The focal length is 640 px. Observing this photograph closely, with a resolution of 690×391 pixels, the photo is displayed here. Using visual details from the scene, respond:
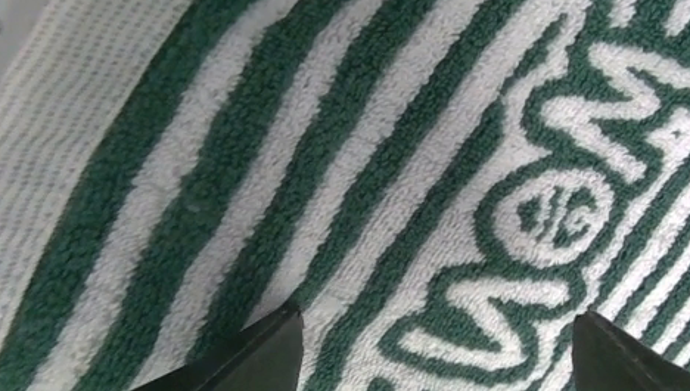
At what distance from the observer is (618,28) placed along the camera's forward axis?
146 mm

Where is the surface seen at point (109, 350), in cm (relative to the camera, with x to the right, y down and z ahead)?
(-4.9, 3.3, 14.3)

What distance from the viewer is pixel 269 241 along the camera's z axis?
0.145 meters

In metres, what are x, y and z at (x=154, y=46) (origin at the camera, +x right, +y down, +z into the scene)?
(-0.034, -0.027, 0.124)

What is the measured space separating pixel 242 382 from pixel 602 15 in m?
0.112

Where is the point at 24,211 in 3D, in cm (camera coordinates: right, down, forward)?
(-5.9, 0.3, 12.9)

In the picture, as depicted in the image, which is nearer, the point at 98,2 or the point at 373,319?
the point at 98,2

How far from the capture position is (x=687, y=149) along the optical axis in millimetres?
168

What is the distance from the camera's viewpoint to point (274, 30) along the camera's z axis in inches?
5.02

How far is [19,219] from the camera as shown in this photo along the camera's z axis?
13.0 cm

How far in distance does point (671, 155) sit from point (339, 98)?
97 millimetres

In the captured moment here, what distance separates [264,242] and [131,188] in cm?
2.9

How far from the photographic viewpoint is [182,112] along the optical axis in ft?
0.423

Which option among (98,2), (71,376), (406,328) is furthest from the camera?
(406,328)

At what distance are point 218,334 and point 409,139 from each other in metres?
0.062

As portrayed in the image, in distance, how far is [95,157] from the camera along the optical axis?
0.129 meters

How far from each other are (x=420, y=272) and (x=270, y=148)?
50 millimetres

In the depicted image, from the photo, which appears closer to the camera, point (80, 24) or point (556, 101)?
point (80, 24)

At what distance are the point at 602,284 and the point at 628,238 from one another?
0.016 metres

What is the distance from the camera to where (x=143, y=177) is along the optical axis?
13.2 cm

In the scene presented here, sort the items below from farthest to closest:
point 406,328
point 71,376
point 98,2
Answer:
1. point 406,328
2. point 71,376
3. point 98,2

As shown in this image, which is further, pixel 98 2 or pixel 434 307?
pixel 434 307

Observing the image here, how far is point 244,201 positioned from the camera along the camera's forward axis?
139 millimetres
